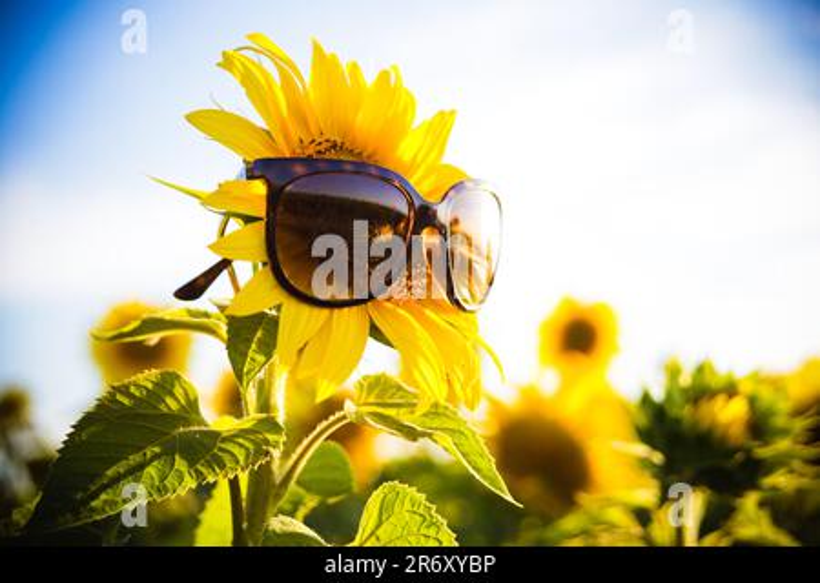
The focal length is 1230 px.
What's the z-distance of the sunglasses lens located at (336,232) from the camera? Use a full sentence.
The sunglasses lens located at (336,232) is at a depth of 46.2 centimeters.

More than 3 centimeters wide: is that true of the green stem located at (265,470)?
no

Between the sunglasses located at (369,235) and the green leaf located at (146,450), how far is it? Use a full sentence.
Measured point to point, the green leaf located at (146,450) and the sunglasses located at (369,235) are 11.6 centimeters apart.

